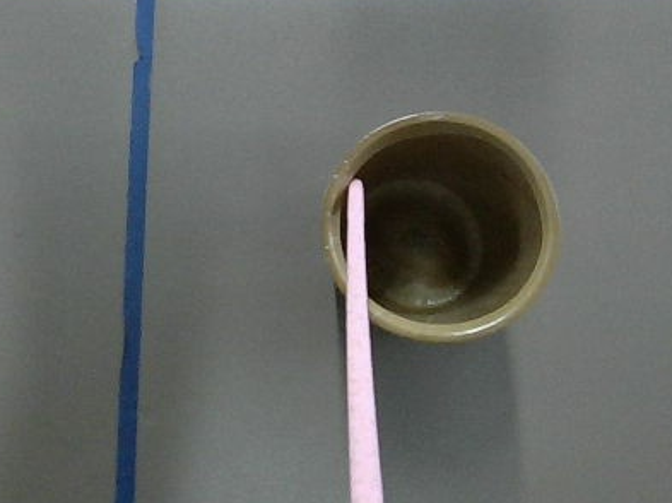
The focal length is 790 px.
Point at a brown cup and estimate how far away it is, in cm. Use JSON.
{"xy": [462, 216], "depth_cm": 37.4}
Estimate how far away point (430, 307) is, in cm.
36.9
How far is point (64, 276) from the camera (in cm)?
41.3
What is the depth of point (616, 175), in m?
0.407
